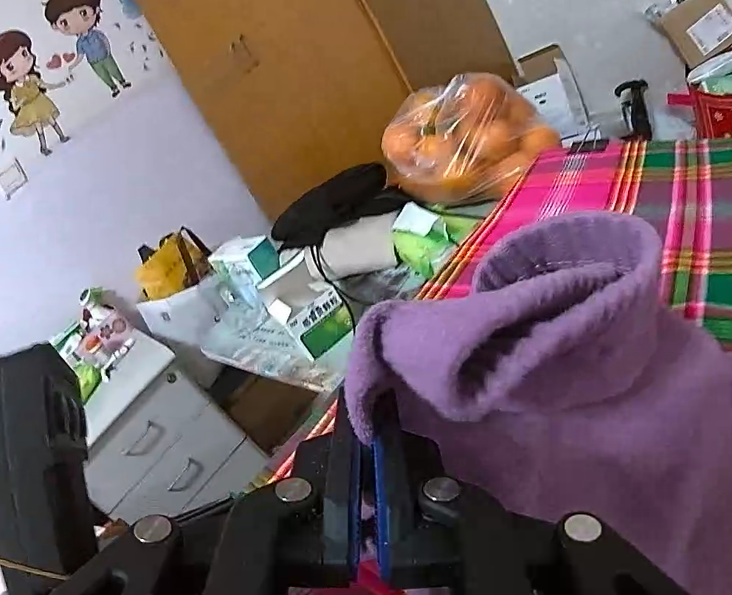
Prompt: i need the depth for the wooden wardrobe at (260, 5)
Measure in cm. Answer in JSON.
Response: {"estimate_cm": 90.7}

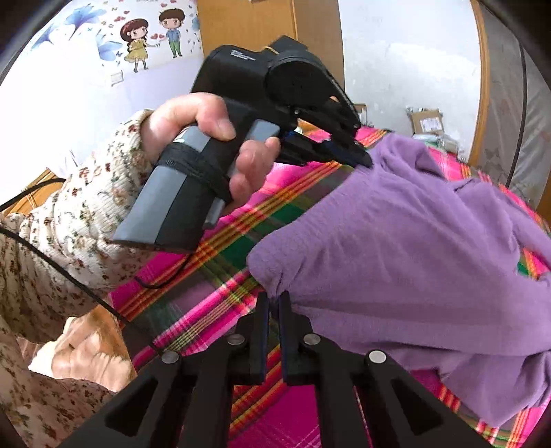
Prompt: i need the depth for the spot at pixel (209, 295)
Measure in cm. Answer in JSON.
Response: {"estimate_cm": 17.8}

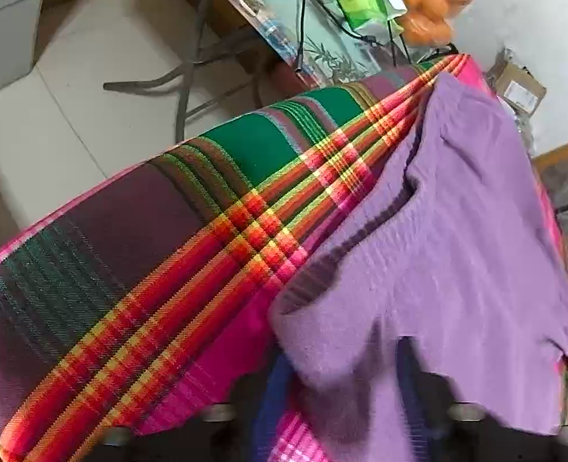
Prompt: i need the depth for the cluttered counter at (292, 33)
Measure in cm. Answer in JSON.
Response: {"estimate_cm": 41.6}

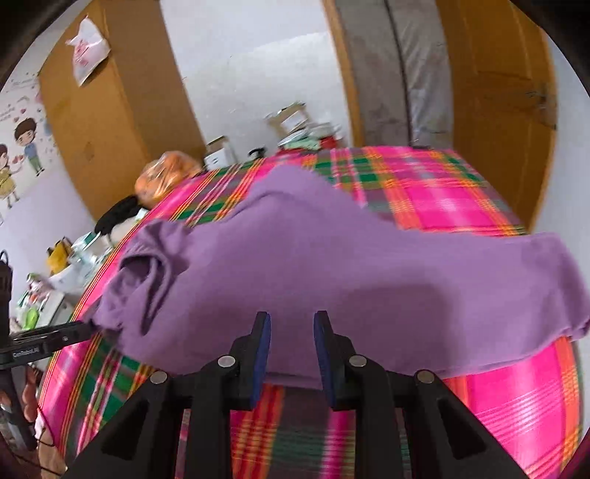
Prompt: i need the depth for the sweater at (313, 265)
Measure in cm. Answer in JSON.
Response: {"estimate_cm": 19.8}

